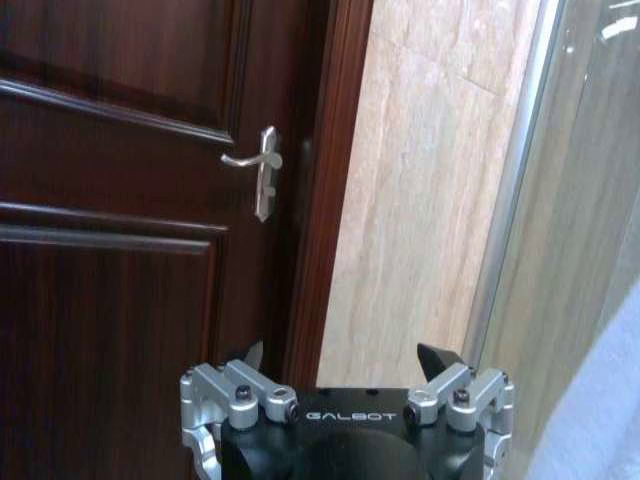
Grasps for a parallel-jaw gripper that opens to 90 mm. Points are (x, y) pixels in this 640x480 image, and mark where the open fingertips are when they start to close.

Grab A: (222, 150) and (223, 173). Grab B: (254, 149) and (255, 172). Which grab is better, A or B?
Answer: B

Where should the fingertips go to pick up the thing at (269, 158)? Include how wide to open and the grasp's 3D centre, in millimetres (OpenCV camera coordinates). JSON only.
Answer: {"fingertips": [[253, 150], [253, 172]], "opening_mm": 33, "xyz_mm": [-146, -124, 653]}

